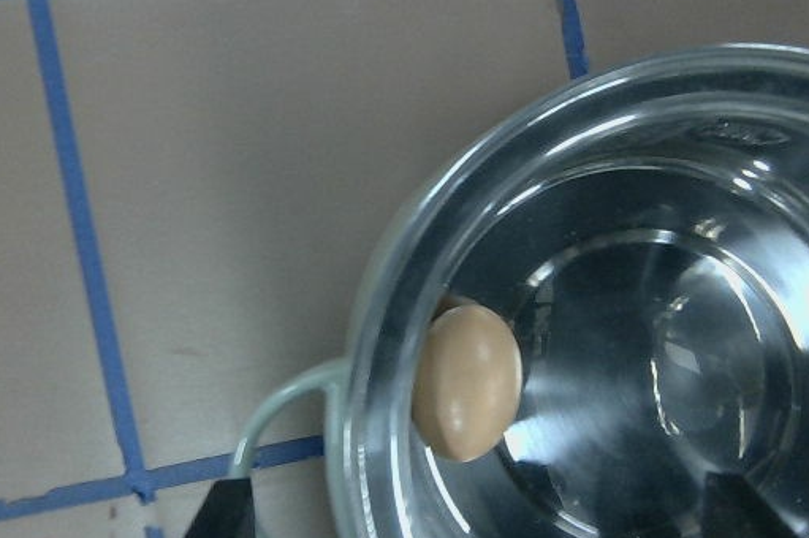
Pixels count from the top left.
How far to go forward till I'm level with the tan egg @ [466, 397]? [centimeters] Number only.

11.0

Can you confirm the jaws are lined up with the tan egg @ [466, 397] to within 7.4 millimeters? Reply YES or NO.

NO

